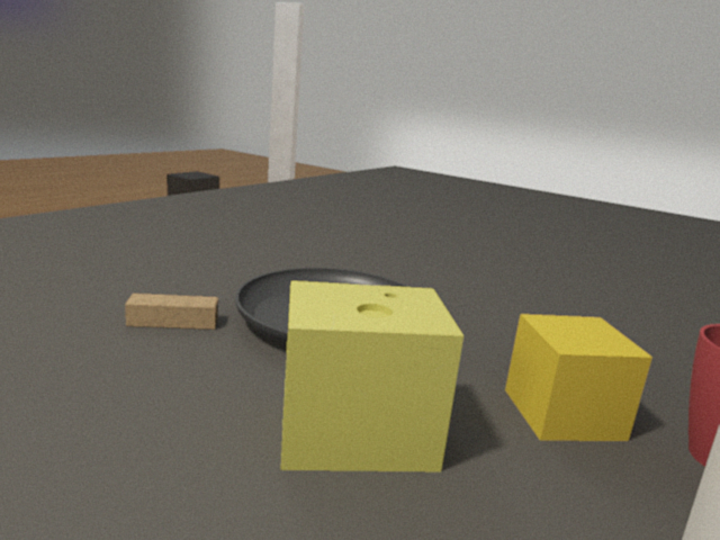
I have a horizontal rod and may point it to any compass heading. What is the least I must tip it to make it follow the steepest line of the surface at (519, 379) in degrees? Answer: Approximately 90°
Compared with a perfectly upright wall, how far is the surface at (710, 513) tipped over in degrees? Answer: Approximately 0°
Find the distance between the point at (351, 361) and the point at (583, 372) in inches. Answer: Approximately 4.6 in
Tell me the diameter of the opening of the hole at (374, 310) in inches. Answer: Approximately 0.6 in
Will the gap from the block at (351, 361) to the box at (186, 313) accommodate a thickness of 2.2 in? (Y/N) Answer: Y
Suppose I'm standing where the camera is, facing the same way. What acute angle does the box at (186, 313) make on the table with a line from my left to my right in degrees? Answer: Approximately 7°
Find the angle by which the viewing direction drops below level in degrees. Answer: Approximately 18°
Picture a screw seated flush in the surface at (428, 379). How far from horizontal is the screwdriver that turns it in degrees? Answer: Approximately 0°
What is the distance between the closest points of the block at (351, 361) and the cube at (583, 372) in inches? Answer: Approximately 2.2 in
